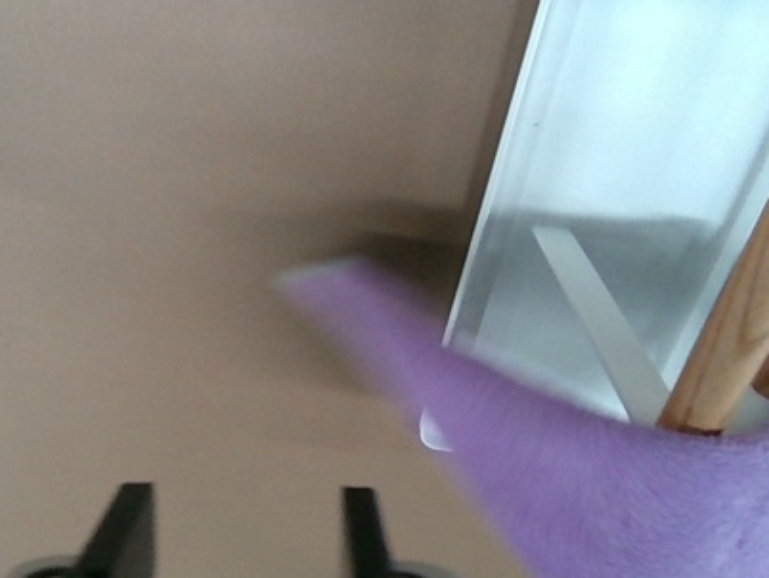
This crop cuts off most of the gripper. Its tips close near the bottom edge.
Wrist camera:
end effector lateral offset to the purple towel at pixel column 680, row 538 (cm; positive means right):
+11.7
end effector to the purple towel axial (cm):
3.8
